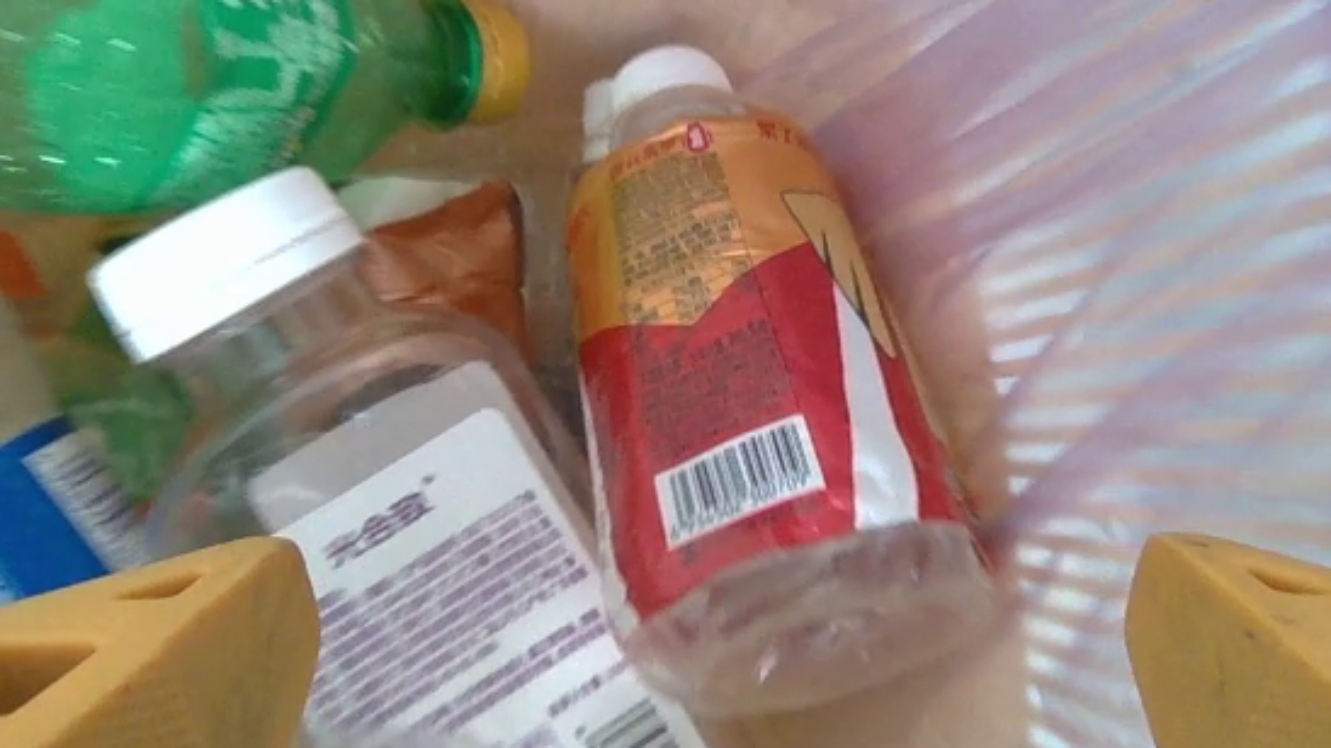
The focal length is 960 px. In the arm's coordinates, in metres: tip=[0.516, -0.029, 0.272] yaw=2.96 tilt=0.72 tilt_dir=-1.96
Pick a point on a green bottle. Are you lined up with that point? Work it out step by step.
Green bottle: pixel (161, 37)
Where the gripper would land if it went straight down: (657, 545)
Offset right in the picture ≈ -0.080 m
Offset up in the picture ≈ 0.078 m
Picture right, in the arm's axes = (cos(yaw), sin(yaw)) = (cos(2.96), sin(2.96)) = (-0.984, 0.181)
Picture up, in the arm's axes = (-sin(yaw), cos(yaw)) = (-0.181, -0.984)
Move = offset right × picture right + offset up × picture up = -0.080 × (-0.984, 0.181) + 0.078 × (-0.181, -0.984) = (0.065, -0.091) m
Target = tip + move = (0.516, -0.029) + (0.065, -0.091) = (0.581, -0.120) m
Distance to move = √(0.065² + (-0.091)²) = 0.112 m
Lined up (within 0.02 m)? 0.112 ≥ 0.02, so no
